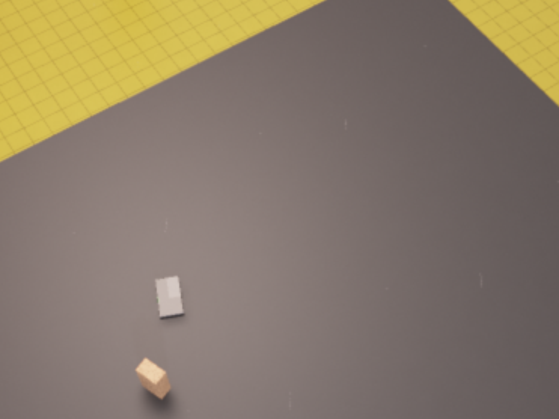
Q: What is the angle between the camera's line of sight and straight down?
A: 32°
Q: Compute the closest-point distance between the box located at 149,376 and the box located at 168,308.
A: 3.0 inches
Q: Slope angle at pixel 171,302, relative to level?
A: 0°
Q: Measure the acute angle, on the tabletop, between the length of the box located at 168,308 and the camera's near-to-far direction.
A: 11°
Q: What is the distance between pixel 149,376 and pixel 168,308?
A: 4.8 inches
